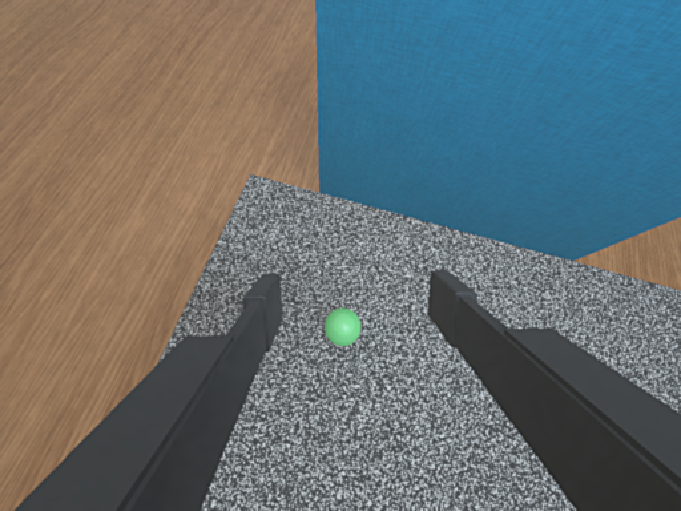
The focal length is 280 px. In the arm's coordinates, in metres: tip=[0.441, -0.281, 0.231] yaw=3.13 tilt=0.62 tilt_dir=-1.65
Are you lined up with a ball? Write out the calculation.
Ball: pixel (342, 326)
Where the gripper would land if lowered straight down: (339, 328)
Gap right in the image ≈ 0.003 m
Gap up in the image ≈ 0.002 m
Image right, in the arm's axes = (cos(yaw), sin(yaw)) = (cos(3.13), sin(3.13)) = (-1.000, 0.012)
Image up, in the arm's axes = (-sin(yaw), cos(yaw)) = (-0.012, -1.000)
Move = gap right * image right + gap up * image up = 0.003 * (-1.000, 0.012) + 0.002 * (-0.012, -1.000) = (-0.003, -0.002) m
New position = tip + move = (0.441, -0.281) + (-0.003, -0.002) = (0.438, -0.283) m
Length of the move = sqrt((-0.003)^2 + (-0.002)^2) = 0.004 m
Lined up (within 0.02 m)? 0.004 < 0.02, so yes
